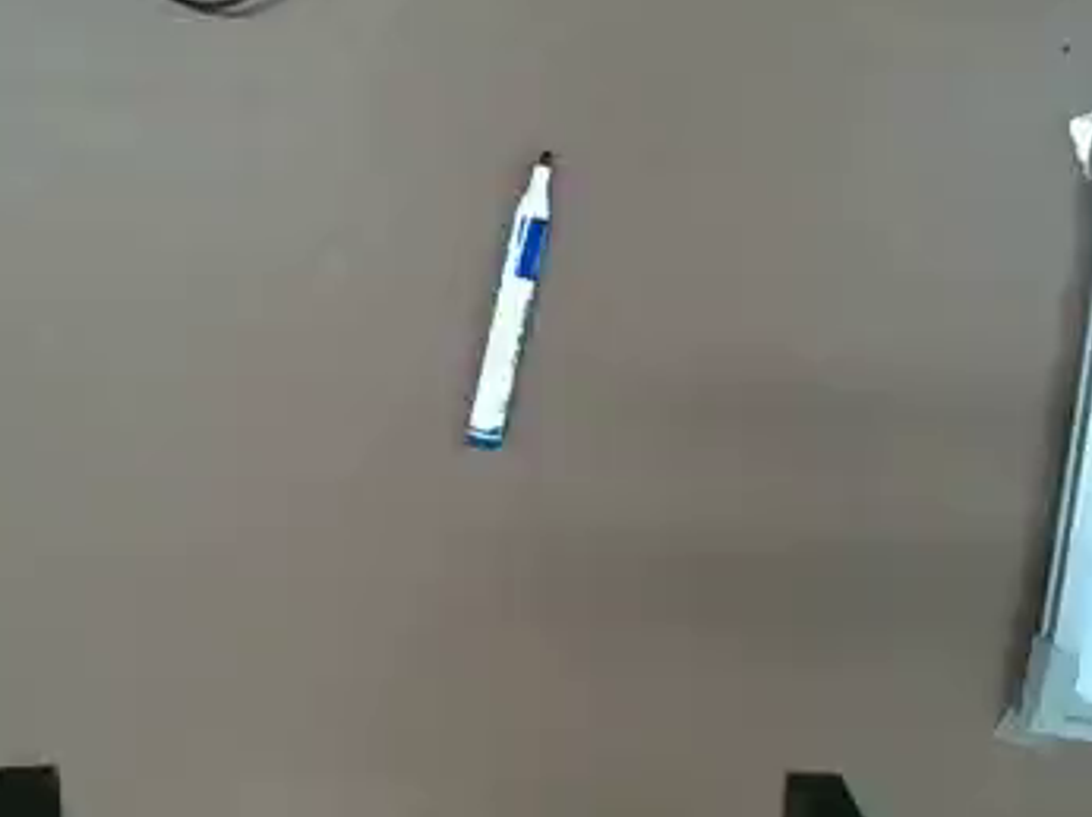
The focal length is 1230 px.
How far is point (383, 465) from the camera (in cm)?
57.0
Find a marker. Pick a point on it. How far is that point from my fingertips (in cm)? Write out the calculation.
Where the fingertips would meet: pixel (429, 790), depth ≈ 15.6 cm
Marker: pixel (512, 304), depth ≈ 55.2 cm
Forward = object depth - fingertip depth = 55.2 - 15.6 = 39.6 cm
Right of the fingertips ≈ 1.6 cm
Down from the fingertips ≈ -9.0 cm
Total distance = √(forward² + right² + down²) = √(39.6² + 1.6² + (-9.0)²) = 40.6 cm
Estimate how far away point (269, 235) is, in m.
0.557
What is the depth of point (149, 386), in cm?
56.3
